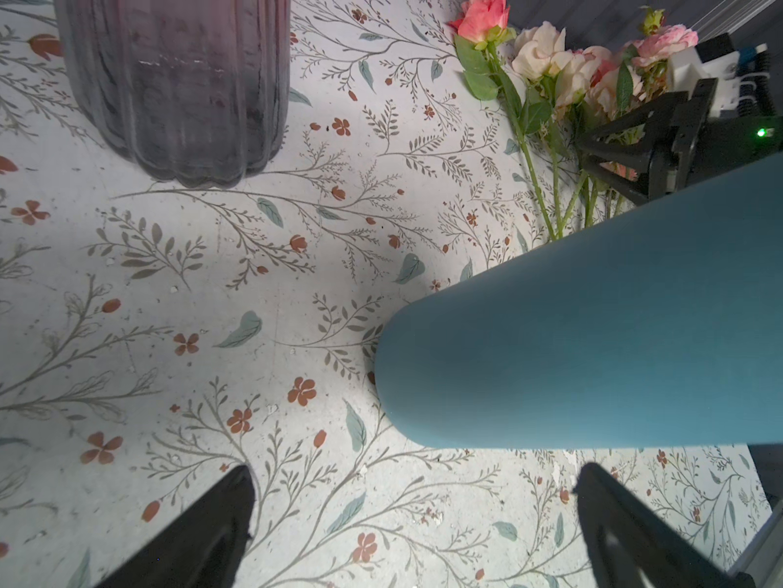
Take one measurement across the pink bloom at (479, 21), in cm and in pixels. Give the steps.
Actual size ≈ 6.5 cm
Endpoints: (451, 21), (507, 21)
Apparent size = 507 − 451 = 56 px
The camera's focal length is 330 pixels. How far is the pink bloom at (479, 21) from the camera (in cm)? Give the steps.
Depth = focal length × actual size / apparent size = 330 × 6.5 / 56 = 38.3 cm
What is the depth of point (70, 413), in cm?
15.1
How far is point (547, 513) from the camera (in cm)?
27.4
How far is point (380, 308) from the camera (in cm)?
24.6
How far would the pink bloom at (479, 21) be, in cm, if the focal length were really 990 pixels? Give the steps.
Depth = focal length × actual size / apparent size = 990 × 6.5 / 56 = 114.9 cm
